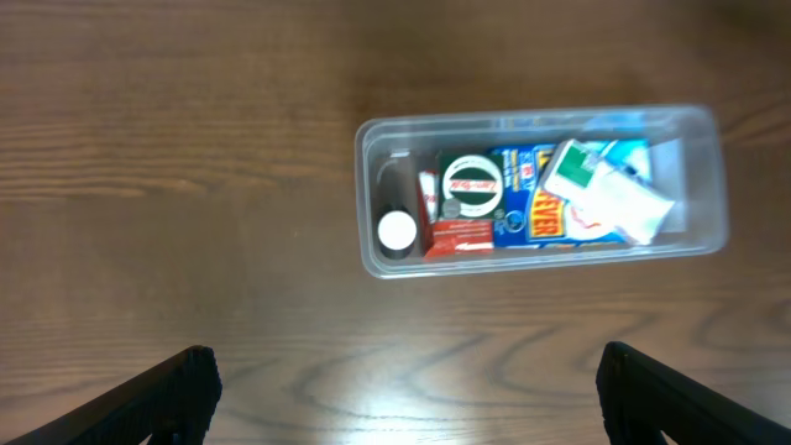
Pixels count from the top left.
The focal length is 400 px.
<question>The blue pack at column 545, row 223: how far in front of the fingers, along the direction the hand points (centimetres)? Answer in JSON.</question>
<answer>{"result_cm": 29.4}</answer>
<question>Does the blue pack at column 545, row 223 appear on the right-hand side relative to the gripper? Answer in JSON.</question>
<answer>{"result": true}</answer>
